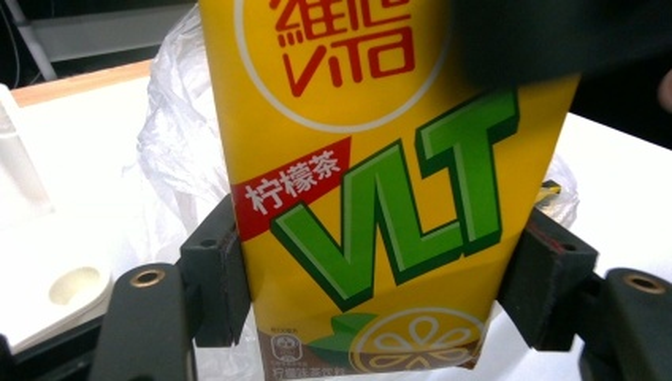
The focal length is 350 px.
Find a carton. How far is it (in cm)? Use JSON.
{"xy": [389, 159], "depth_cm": 6.4}
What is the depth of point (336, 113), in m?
0.059
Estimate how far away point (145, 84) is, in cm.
38.6
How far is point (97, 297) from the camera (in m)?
0.113
